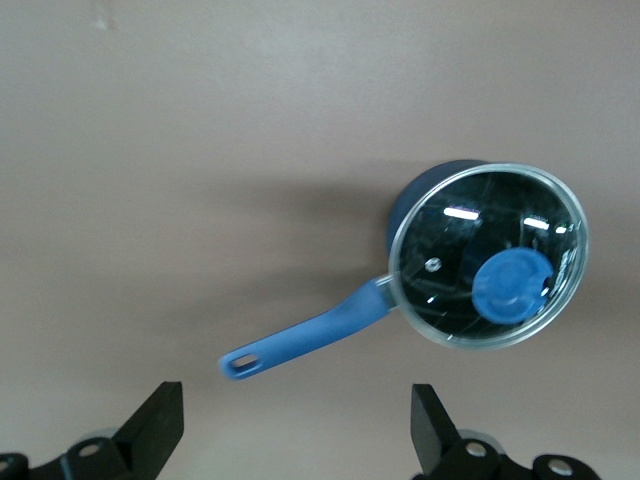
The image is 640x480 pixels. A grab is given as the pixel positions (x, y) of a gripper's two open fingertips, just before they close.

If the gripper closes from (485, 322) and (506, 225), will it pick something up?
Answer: Yes

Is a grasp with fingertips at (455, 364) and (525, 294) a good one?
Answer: No

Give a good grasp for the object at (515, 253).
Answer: [[465, 314], [531, 234]]

